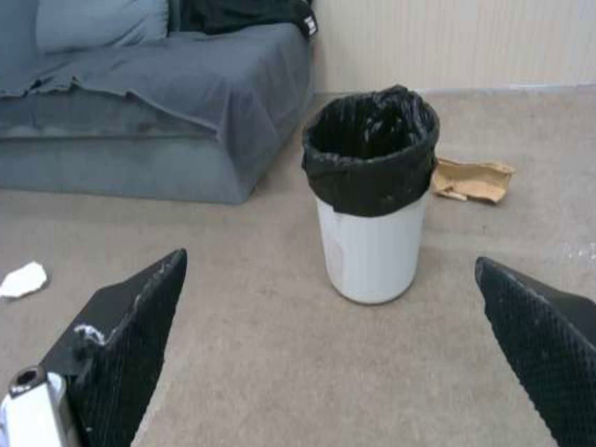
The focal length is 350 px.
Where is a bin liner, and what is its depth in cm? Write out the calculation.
Position in the image: (369, 162)
Edge pixels: (304, 169), (437, 140)
Apparent size = sqrt((437 - 304)**2 + (169 - 140)**2) = 136 px
Real size ~ 22.9 cm
Distance = focal length * real size / apparent size = 350 * 22.9 / 136 = 58.9 cm
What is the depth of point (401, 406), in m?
0.56
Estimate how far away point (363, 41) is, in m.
1.47
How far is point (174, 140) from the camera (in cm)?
102.9
